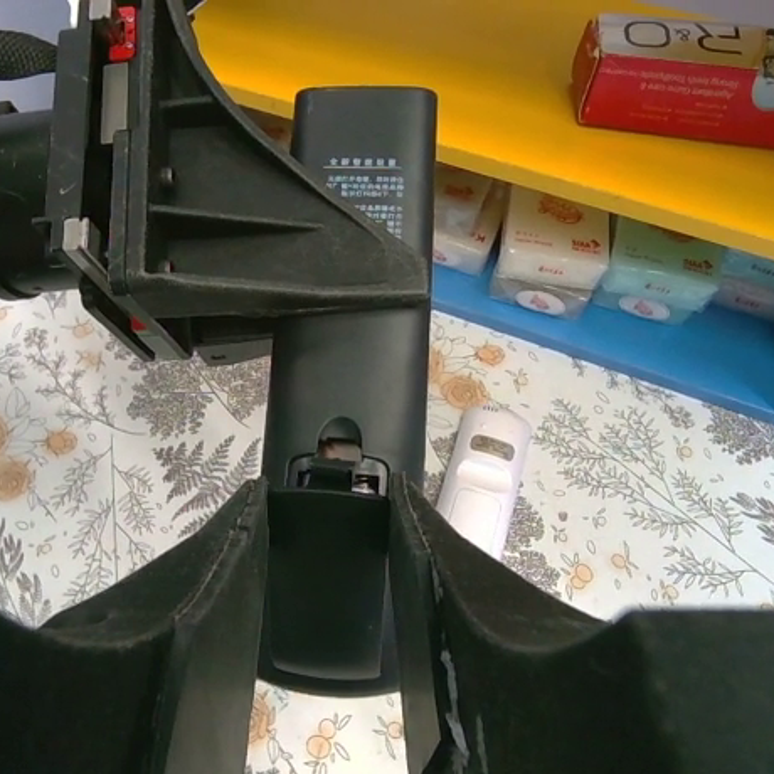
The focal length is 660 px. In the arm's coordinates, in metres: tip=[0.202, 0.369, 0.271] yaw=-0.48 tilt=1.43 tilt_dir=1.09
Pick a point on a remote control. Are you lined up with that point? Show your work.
Remote control: at (344, 396)
Going straight down, the gripper lands at: (330, 520)
Error right in the picture ≈ 0.004 m
Error up in the picture ≈ 0.036 m
Picture right, in the arm's axes = (cos(yaw), sin(yaw)) = (cos(-0.48), sin(-0.48)) = (0.887, -0.462)
Picture up, in the arm's axes = (-sin(yaw), cos(yaw)) = (0.462, 0.887)
Move = error right × picture right + error up × picture up = 0.004 × (0.887, -0.462) + 0.036 × (0.462, 0.887) = (0.020, 0.030) m
New position = tip + move = (0.202, 0.369) + (0.020, 0.030) = (0.222, 0.399) m
Length of the move = √(0.020² + 0.030²) = 0.036 m
Lined up (within 0.02 m)? 0.036 ≥ 0.02, so no
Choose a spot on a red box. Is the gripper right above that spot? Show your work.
Red box: at (714, 76)
Going straight down, the gripper lands at: (330, 520)
Error right in the picture ≈ 0.202 m
Error up in the picture ≈ 0.274 m
Picture right, in the arm's axes = (cos(yaw), sin(yaw)) = (cos(-0.48), sin(-0.48)) = (0.887, -0.462)
Picture up, in the arm's axes = (-sin(yaw), cos(yaw)) = (0.462, 0.887)
Move = error right × picture right + error up × picture up = 0.202 × (0.887, -0.462) + 0.274 × (0.462, 0.887) = (0.306, 0.150) m
New position = tip + move = (0.202, 0.369) + (0.306, 0.150) = (0.508, 0.519) m
Length of the move = √(0.306² + 0.150²) = 0.341 m
Lined up (within 0.02 m)? 0.341 ≥ 0.02, so no
